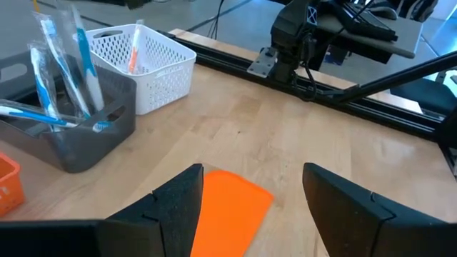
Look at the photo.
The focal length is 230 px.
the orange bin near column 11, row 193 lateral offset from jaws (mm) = 241 to the left
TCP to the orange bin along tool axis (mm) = 108
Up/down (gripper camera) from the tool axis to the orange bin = down
